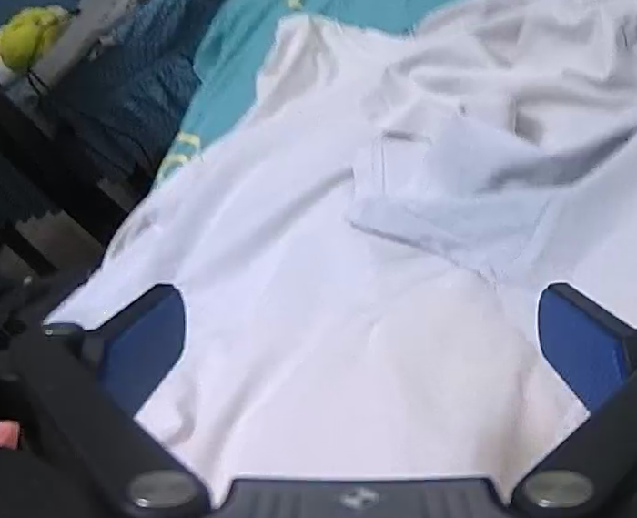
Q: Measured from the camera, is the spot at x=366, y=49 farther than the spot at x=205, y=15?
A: no
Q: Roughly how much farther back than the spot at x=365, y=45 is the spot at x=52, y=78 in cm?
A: 60.4 centimeters
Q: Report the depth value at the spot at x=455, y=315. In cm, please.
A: 30.5 centimeters
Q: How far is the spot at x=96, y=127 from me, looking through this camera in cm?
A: 115.7 centimeters
